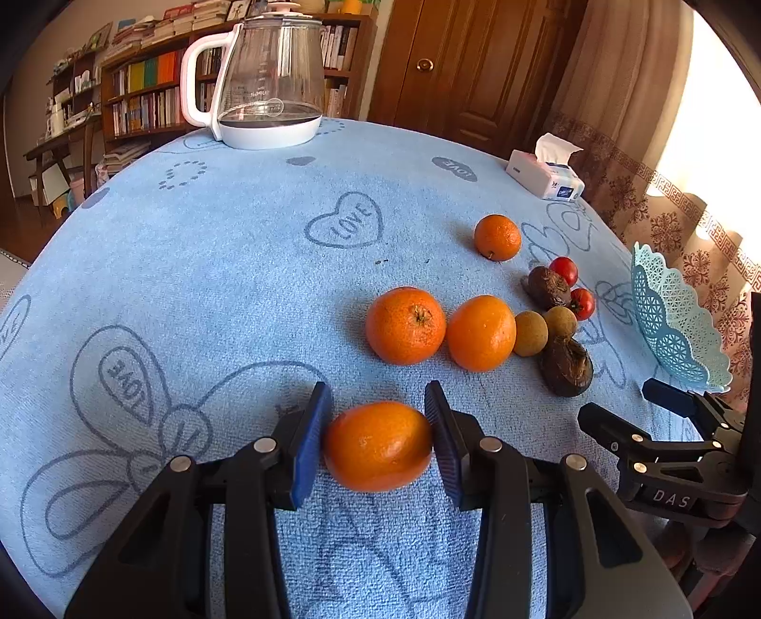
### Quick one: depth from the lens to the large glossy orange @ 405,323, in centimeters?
13.1 centimeters.

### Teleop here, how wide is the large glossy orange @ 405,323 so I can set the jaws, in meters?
0.039 meters.

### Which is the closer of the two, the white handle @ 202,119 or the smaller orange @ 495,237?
The smaller orange.

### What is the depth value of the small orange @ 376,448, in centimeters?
8.9 centimeters.

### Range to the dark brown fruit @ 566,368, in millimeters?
145 millimeters.

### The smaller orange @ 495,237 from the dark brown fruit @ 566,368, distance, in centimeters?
11.6 centimeters.

